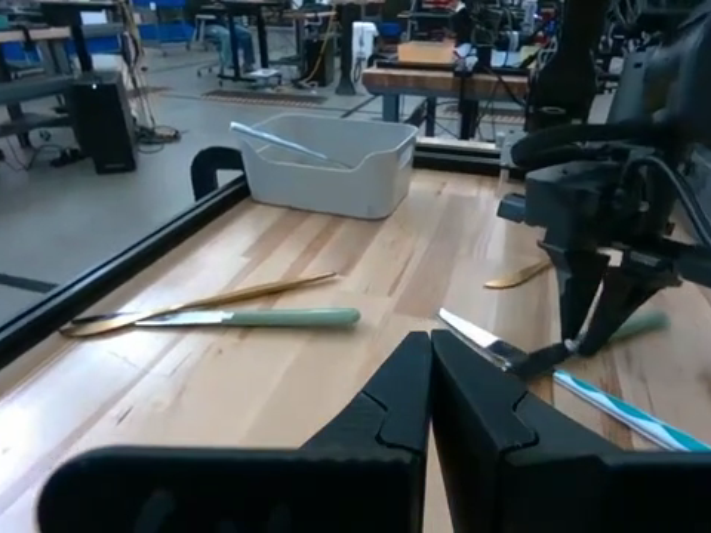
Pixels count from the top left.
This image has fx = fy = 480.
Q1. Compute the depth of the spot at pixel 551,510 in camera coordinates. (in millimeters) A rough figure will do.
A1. About 46 mm.

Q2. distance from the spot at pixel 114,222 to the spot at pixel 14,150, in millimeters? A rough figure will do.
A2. I get 1744 mm.

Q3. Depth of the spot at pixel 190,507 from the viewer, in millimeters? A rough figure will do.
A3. Depth: 35 mm.

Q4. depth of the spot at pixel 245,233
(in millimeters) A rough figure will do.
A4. It's 530 mm away.

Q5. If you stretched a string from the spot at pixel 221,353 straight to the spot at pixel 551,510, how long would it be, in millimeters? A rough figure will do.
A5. 330 mm

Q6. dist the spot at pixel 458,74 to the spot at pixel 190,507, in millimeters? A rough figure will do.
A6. Somewhere around 1598 mm.

